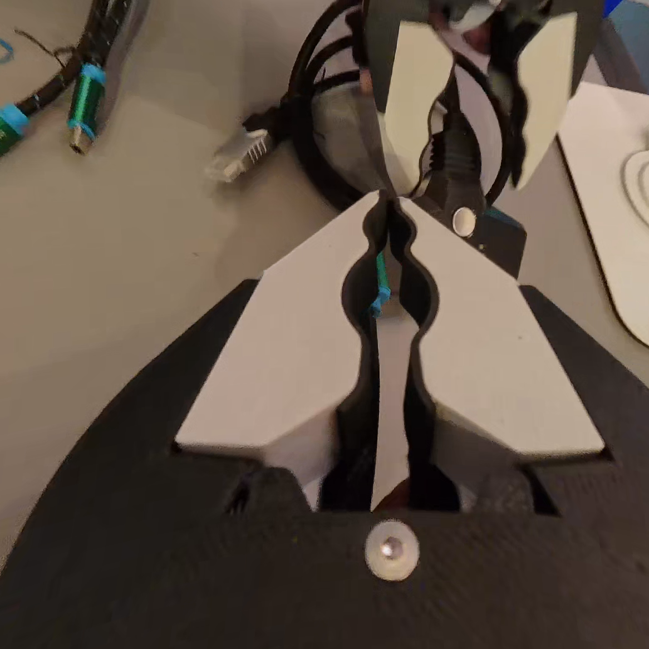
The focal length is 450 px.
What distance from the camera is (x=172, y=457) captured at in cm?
7.1

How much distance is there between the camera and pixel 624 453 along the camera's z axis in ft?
0.205

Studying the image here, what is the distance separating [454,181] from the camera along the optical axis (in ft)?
0.673

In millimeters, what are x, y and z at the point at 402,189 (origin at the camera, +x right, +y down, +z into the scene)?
(42, -72, 223)

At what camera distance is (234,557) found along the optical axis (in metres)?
0.057

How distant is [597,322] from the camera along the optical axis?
0.833ft

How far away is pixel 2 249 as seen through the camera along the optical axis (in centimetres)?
21.3

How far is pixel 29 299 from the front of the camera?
0.209m

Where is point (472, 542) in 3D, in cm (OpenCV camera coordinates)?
(1.7, 2.4, 5.4)

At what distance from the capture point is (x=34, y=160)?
8.92 inches

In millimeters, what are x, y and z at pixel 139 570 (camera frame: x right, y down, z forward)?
(-19, 25, 57)

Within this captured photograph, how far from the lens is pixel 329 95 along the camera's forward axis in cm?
27.1
